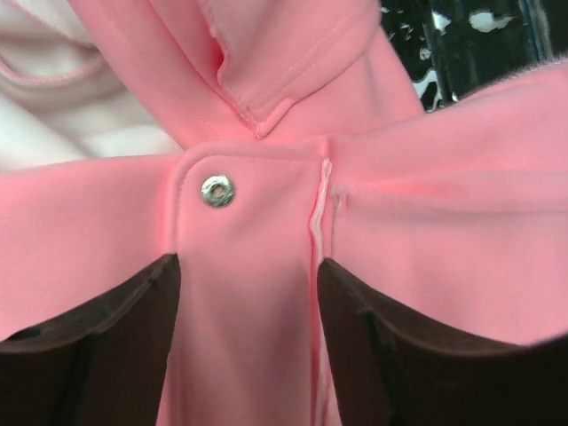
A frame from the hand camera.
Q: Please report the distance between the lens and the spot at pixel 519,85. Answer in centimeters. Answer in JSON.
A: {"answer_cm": 16.7}
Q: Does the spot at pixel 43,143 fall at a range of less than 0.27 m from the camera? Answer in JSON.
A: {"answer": true}
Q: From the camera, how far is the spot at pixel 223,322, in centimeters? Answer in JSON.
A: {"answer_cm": 15.0}
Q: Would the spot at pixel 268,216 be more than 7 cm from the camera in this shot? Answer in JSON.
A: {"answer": true}
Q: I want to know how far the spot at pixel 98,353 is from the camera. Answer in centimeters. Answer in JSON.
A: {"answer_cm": 7.7}
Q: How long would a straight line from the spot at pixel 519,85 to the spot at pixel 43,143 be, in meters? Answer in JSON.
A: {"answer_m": 0.198}
